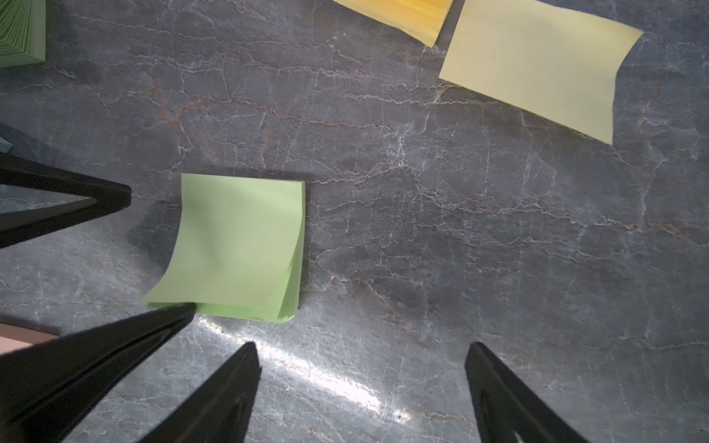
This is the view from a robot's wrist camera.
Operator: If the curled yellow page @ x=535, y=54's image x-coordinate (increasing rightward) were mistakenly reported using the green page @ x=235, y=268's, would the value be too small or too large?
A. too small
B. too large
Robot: A. too small
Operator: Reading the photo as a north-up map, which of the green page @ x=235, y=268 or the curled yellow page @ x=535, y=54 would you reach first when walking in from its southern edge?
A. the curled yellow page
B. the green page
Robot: B. the green page
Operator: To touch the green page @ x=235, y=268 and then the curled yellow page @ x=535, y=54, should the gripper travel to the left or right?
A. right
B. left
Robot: A. right
